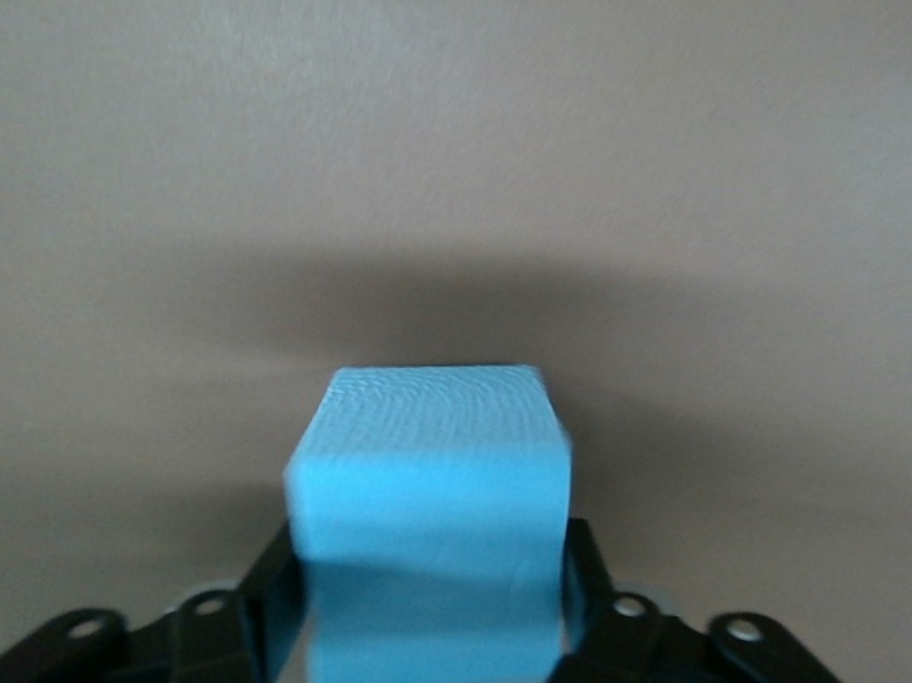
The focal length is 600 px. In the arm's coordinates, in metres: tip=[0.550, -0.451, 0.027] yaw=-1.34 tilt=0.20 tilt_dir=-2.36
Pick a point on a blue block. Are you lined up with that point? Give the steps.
Blue block: at (429, 520)
Going straight down, the gripper lands at: (437, 544)
Error right in the picture: about -0.002 m
Error up in the picture: about 0.025 m
Picture right, in the arm's axes = (cos(yaw), sin(yaw)) = (cos(-1.34), sin(-1.34)) = (0.229, -0.973)
Picture up, in the arm's axes = (-sin(yaw), cos(yaw)) = (0.973, 0.229)
Move = error right * picture right + error up * picture up = -0.002 * (0.229, -0.973) + 0.025 * (0.973, 0.229) = (0.024, 0.008) m
New position = tip + move = (0.550, -0.451) + (0.024, 0.008) = (0.574, -0.443) m
Distance to move = sqrt(0.024^2 + 0.008^2) = 0.025 m
Lined up (within 0.02 m)? 0.025 >= 0.02, so no
